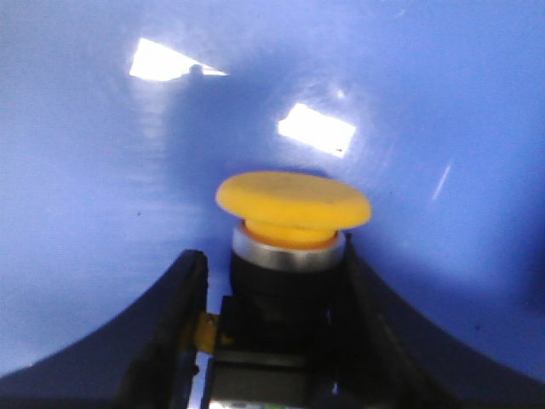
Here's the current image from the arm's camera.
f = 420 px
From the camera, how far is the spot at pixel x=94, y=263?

13.0cm

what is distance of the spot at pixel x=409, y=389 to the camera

6.9cm

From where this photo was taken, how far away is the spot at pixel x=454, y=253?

13.7cm

